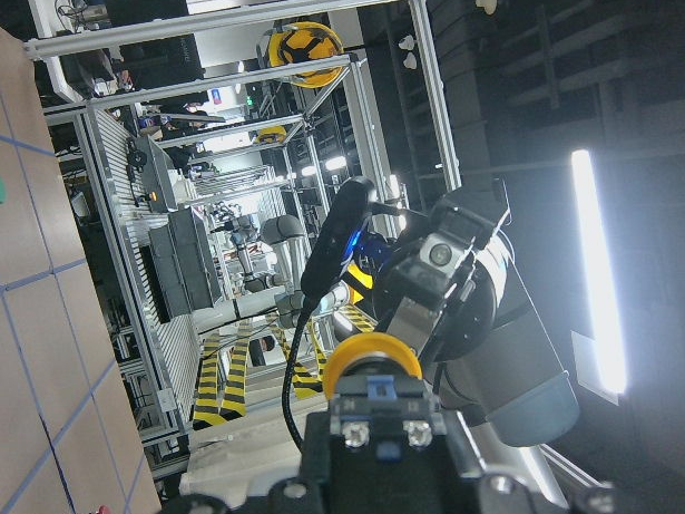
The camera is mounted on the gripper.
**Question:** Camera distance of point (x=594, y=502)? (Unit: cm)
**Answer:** It's 10.3 cm away.

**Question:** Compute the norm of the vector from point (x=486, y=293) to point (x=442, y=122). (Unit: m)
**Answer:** I'd say 1.142 m.

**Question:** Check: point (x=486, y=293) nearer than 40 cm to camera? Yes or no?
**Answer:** yes

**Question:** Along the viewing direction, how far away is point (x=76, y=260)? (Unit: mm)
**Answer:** Its depth is about 1106 mm.

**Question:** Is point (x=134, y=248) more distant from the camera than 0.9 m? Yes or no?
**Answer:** yes

